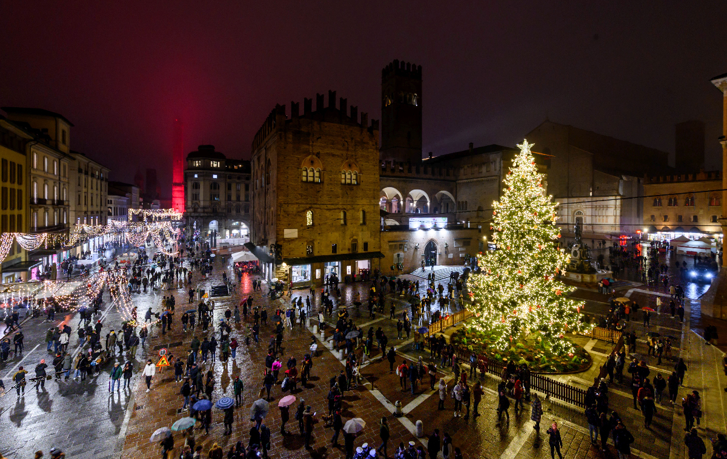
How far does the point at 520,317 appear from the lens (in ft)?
47.0

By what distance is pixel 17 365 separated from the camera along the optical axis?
47.8 ft

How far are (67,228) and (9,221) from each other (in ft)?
46.8

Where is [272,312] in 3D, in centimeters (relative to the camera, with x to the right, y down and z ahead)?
(-637, 586, 2266)

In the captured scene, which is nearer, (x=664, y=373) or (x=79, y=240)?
(x=664, y=373)

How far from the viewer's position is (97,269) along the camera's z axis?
32.3 m

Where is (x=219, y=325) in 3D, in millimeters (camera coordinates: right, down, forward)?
(-8385, 5596, 18766)

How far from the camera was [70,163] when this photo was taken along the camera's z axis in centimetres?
4134

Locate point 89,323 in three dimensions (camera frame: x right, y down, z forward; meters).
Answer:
(-16.20, 5.53, 19.03)

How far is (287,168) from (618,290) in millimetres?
30216

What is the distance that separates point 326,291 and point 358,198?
11.0 metres

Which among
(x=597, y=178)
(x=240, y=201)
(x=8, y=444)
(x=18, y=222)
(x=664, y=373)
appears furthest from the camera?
(x=240, y=201)

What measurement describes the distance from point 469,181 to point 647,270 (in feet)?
68.2

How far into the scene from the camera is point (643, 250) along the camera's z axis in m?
43.1

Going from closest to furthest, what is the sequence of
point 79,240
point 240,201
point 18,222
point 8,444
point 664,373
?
point 8,444
point 664,373
point 18,222
point 79,240
point 240,201

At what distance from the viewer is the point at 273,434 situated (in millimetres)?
10305

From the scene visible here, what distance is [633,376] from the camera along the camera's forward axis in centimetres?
1195

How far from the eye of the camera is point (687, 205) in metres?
44.2

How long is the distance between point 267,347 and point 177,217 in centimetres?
7092

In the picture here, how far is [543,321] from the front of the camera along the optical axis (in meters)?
14.1

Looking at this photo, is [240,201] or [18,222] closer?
[18,222]

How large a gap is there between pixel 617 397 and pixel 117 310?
93.6 feet

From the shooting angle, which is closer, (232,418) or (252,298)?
(232,418)
